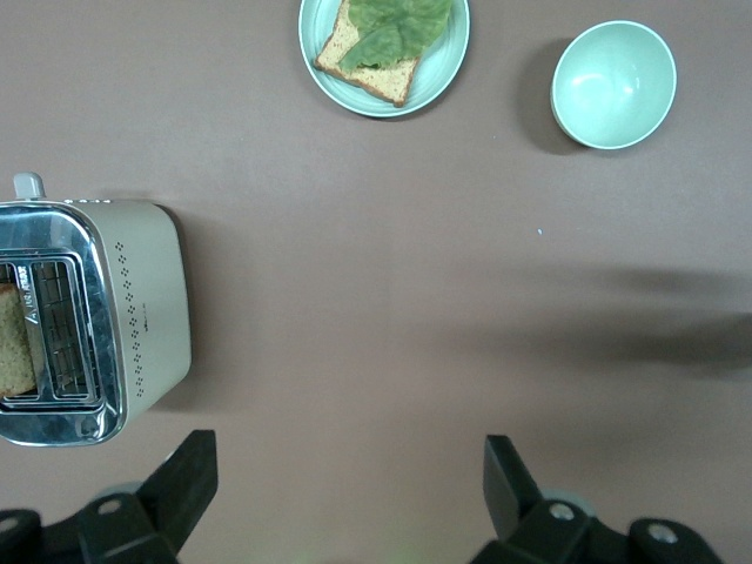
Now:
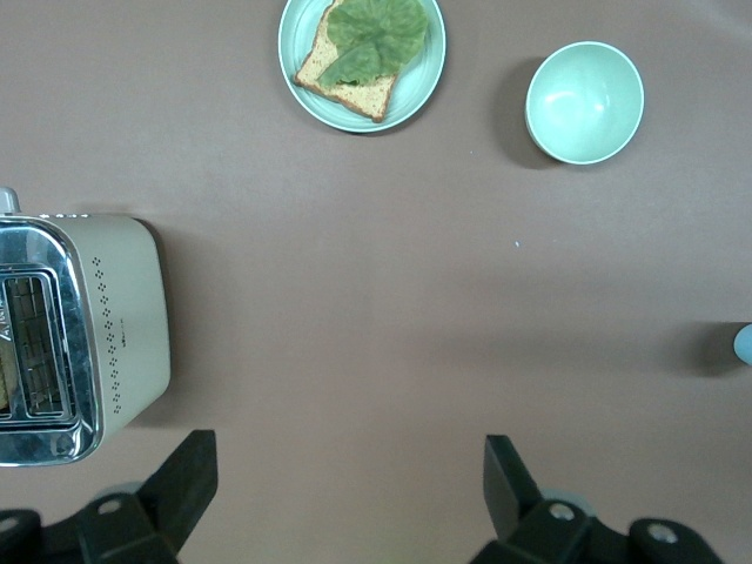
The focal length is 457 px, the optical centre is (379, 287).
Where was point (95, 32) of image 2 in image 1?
[116, 17]
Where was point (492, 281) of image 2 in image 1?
[514, 269]
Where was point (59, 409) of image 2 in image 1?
[84, 391]
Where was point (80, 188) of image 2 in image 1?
[102, 174]
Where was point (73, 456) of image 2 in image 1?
[97, 438]
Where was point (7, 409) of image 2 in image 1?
[35, 391]
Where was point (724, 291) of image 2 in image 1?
out of view
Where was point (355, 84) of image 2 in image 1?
[376, 67]
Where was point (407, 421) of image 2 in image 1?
[425, 409]
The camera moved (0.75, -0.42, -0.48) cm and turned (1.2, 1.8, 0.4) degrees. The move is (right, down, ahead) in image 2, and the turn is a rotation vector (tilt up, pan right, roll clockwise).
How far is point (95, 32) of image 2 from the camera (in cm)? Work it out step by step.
Same point in image 1: (116, 17)
Lens distortion: small
With the camera's turn undone = (116, 17) rotated by (-1.2, -1.8, -0.4) degrees = (98, 27)
Shift in y = 27 - 32 = -5 px, too small to triangulate
Depth by eye ≈ 55.5 cm
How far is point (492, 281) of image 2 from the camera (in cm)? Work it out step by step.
Same point in image 1: (514, 269)
Lens distortion: small
With the camera's turn undone = (514, 269) rotated by (-1.2, -1.8, -0.4) degrees = (498, 278)
Shift in x = 498 - 492 = 6 px, too small to triangulate
Depth by eye ≈ 60.4 cm
